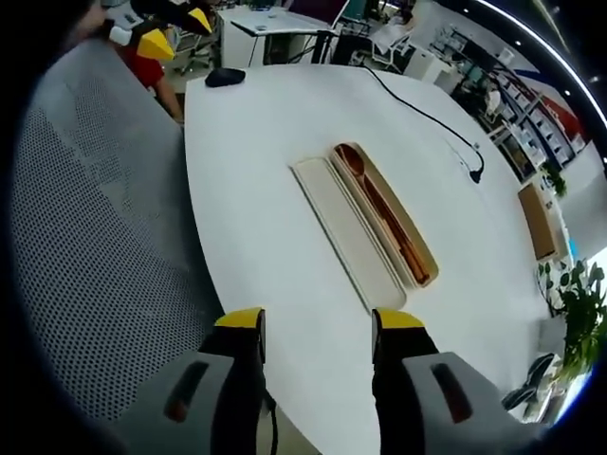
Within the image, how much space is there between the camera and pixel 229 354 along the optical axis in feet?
0.20

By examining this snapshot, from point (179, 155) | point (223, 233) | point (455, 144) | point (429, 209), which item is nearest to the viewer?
point (223, 233)

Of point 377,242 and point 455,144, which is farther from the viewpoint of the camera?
point 455,144

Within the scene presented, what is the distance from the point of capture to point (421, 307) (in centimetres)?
22.6

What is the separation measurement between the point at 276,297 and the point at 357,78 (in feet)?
2.08

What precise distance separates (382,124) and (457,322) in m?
0.42

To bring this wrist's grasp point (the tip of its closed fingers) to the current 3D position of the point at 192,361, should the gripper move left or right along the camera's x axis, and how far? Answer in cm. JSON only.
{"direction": "left", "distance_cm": 5.6}

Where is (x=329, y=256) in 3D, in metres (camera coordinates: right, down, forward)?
(0.019, 0.040, 0.235)

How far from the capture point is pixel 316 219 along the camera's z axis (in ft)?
0.83

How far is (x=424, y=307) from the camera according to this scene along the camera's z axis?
0.23 m

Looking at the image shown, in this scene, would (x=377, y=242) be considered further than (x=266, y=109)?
No

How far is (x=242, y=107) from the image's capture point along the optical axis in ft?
1.08

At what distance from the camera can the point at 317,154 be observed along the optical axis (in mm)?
305

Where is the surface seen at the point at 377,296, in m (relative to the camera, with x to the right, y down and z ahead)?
(0.078, 0.089, 0.223)

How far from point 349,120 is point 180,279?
0.40 metres

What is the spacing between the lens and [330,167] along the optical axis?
0.29 metres

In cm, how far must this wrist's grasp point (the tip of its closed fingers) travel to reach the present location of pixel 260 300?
10.1

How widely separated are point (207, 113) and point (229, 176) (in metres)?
0.18

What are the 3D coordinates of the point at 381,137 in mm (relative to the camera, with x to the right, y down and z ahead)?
(137, -170, 364)

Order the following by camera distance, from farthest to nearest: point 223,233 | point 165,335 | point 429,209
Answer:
1. point 429,209
2. point 223,233
3. point 165,335

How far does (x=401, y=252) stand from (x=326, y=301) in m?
0.12

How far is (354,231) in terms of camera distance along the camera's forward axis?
0.26m

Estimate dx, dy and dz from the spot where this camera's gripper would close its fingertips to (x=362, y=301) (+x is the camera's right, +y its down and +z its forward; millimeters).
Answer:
(46, 38, 90)

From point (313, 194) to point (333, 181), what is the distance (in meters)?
0.04

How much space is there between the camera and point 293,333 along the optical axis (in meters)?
0.19

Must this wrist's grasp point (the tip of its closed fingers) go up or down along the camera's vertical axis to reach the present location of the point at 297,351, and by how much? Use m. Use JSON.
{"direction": "down", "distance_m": 0.081}

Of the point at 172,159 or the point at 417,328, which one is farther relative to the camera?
the point at 172,159
